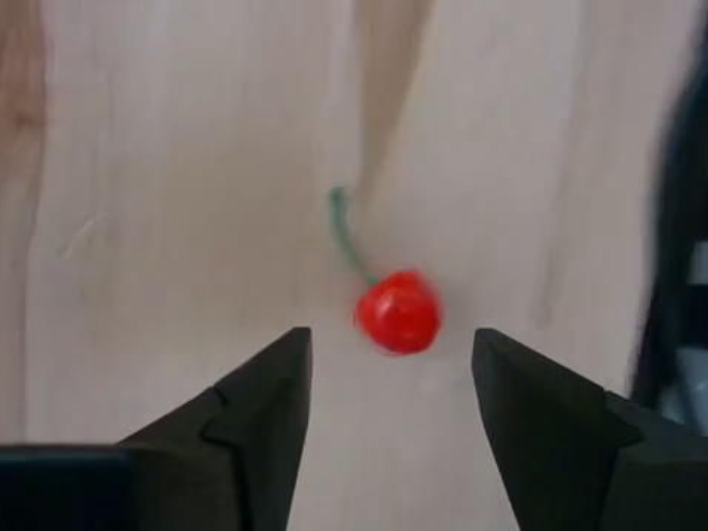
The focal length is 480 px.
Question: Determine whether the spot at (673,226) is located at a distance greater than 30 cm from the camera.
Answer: No.

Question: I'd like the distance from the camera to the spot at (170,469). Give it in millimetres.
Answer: 40 mm.

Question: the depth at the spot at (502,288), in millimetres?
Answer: 172 mm.

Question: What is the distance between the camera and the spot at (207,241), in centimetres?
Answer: 14.1 cm.

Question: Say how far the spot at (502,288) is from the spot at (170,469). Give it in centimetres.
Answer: 15.0 cm.

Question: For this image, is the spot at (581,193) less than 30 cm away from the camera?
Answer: Yes.

